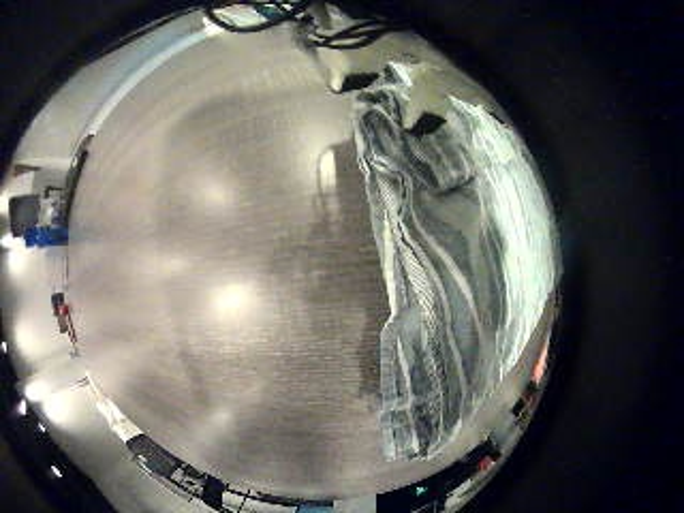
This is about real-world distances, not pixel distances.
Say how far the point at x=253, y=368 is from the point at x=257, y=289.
5.0 centimeters.
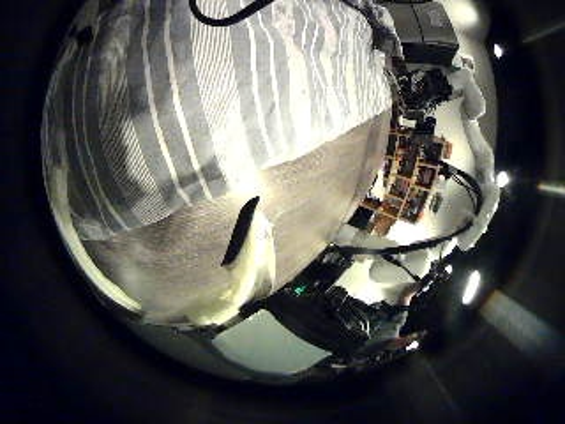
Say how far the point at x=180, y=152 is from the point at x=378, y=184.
189.9 centimeters.
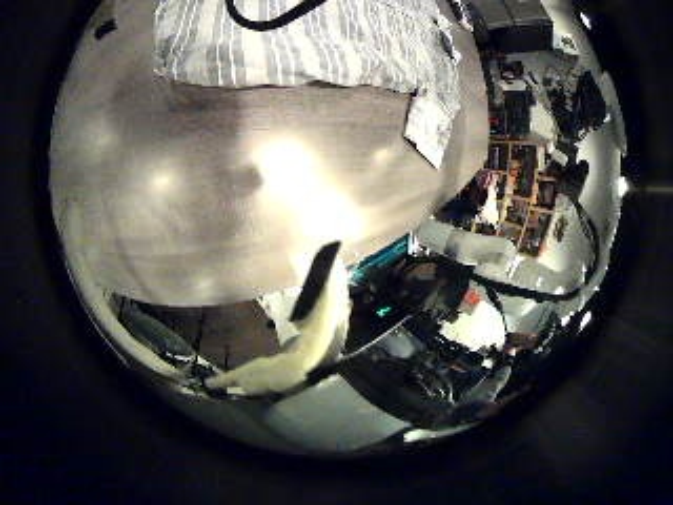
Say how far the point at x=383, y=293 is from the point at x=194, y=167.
53.9 centimeters.
